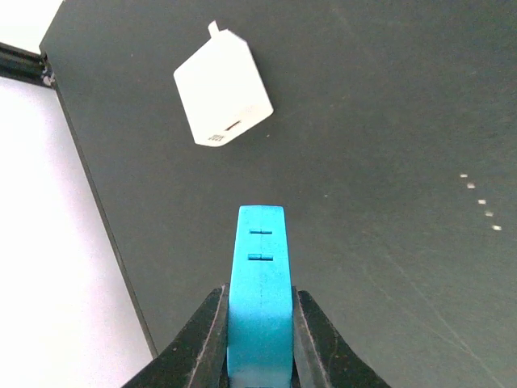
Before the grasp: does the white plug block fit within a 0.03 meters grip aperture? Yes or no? No
